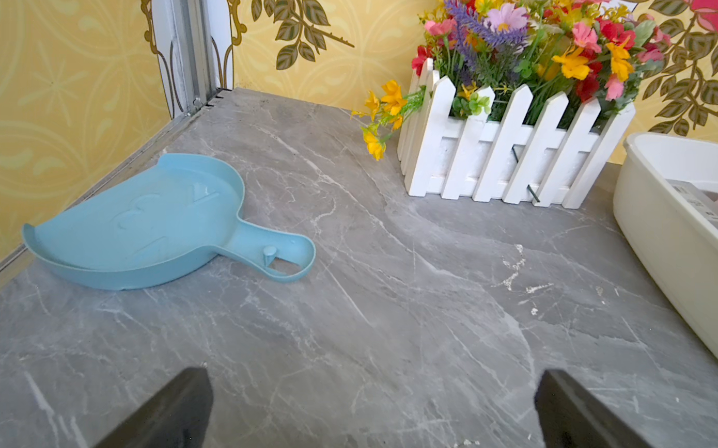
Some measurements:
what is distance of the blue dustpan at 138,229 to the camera 27.7 centimetres.
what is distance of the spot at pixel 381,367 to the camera 22.7 centimetres.
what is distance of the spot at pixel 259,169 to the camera 35.9 centimetres.
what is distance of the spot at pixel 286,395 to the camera 20.8 centimetres.
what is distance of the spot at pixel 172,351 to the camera 21.8 centimetres.
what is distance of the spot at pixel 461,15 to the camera 22.2 centimetres.
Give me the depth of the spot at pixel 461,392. 22.2 centimetres.
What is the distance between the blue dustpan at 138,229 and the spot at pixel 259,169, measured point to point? 12.2 centimetres.
